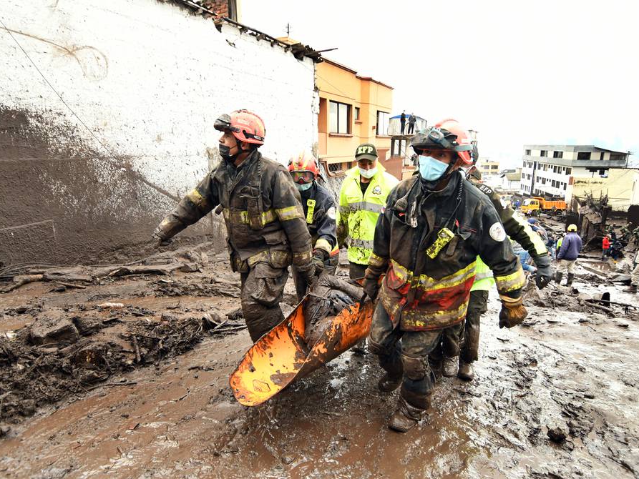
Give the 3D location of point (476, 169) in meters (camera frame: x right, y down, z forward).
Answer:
(1.51, -0.68, 3.74)

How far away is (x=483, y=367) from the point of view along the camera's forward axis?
3.77 meters

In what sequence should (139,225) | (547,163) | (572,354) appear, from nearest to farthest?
(572,354), (139,225), (547,163)

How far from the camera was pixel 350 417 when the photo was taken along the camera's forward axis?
2.85 metres

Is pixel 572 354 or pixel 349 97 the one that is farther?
pixel 349 97

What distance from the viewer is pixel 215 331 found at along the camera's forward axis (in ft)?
13.4

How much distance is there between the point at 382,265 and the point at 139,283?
3.68 m

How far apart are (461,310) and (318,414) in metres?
1.29

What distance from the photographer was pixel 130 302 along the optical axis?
452 centimetres

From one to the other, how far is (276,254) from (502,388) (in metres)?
2.28

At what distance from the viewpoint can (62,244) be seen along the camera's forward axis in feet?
16.9

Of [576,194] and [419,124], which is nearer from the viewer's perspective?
[419,124]

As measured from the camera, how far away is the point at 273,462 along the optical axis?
2.35 meters

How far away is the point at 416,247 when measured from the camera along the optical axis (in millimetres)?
2565

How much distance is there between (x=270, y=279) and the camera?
322cm

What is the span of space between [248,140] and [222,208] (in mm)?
645

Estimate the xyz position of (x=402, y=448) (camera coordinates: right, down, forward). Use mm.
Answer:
(547, 1384, 2555)

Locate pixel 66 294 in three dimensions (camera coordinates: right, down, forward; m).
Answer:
(-2.98, 0.64, 4.43)

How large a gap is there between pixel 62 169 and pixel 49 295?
5.86ft

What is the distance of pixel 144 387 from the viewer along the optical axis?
308 cm

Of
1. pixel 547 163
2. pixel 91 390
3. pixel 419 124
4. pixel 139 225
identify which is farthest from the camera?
pixel 547 163

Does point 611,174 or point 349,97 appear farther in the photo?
point 611,174

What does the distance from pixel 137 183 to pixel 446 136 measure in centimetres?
532
